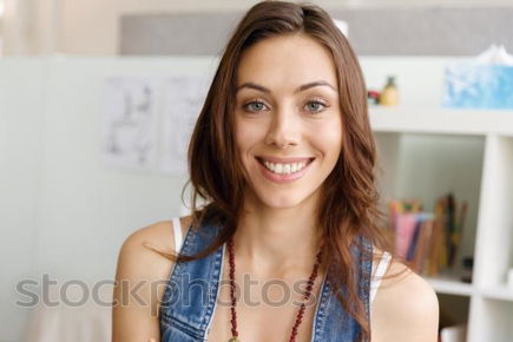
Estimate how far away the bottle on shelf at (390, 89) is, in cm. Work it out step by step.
Opposite edges: (389, 76), (389, 107)
Real size: about 8.2 cm
Apparent size = 107 - 76 = 31 px
Focal length: about 960 px
Distance from the camera = focal length * real size / apparent size = 960 * 8.2 / 31 = 253.9 cm
